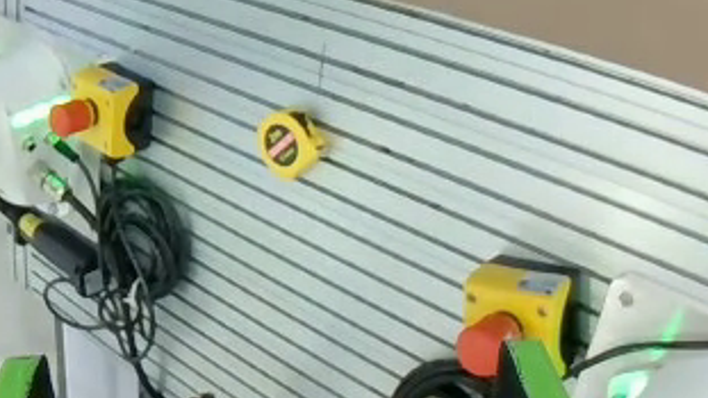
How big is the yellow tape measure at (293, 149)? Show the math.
Real size ≈ 5.9 cm
Edge pixels: (268, 116), (308, 168)
Size in pixels = √((308 − 268)² + (168 − 116)²) = 66 px
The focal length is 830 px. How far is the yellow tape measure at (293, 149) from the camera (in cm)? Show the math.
Depth = focal length × real size ÷ size in pixels = 830 × 5.9 ÷ 66 = 74.2 cm
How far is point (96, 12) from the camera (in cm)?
90.7
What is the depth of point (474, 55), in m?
0.612
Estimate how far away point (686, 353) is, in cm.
52.2
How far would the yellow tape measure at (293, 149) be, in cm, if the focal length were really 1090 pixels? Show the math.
Depth = focal length × real size ÷ size in pixels = 1090 × 5.9 ÷ 66 = 97.4 cm
